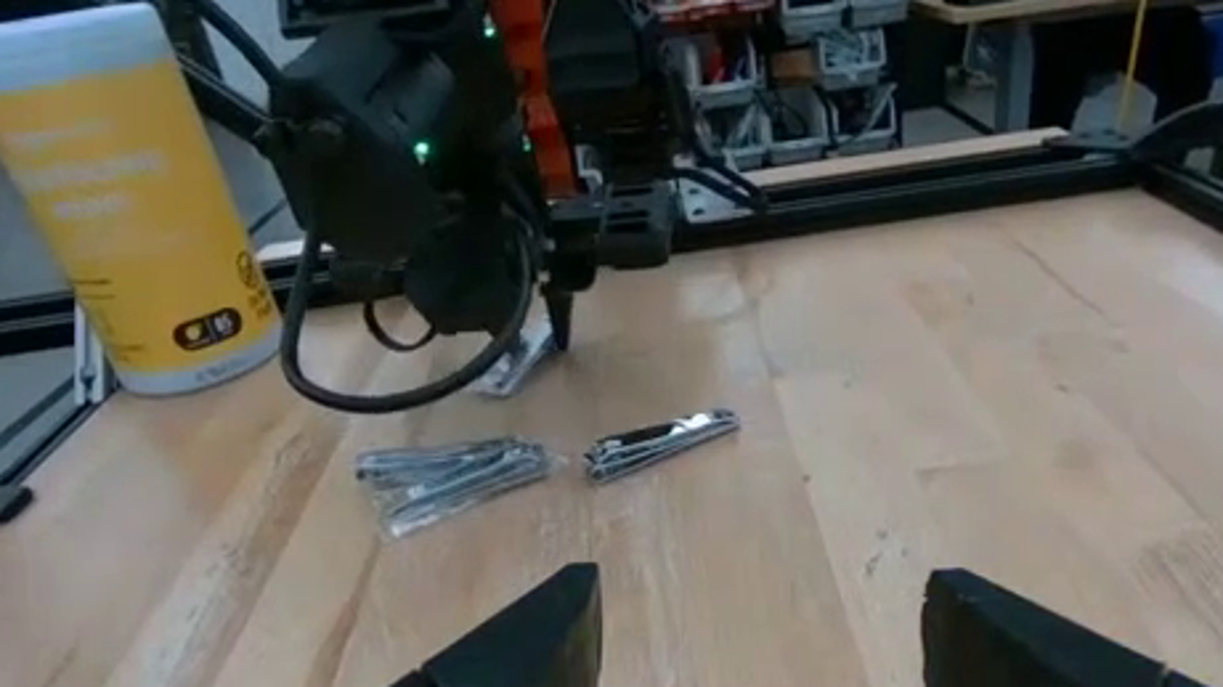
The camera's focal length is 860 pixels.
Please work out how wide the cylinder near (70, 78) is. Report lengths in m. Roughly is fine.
Around 0.10 m across.

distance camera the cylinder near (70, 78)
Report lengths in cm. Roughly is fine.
45 cm from the camera.

